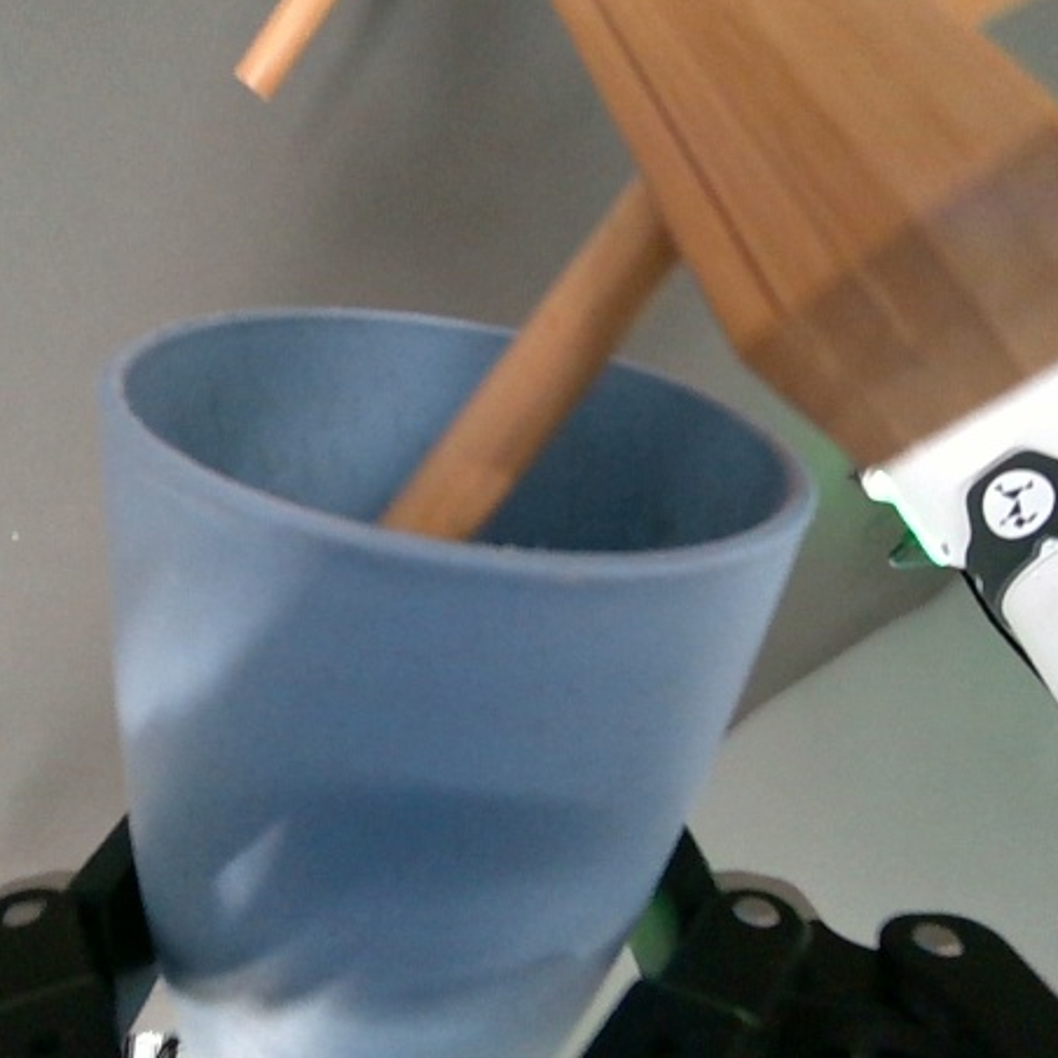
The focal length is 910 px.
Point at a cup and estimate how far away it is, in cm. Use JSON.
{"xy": [443, 754], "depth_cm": 7.8}
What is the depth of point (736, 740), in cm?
88.1
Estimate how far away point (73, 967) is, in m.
0.101
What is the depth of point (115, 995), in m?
0.118
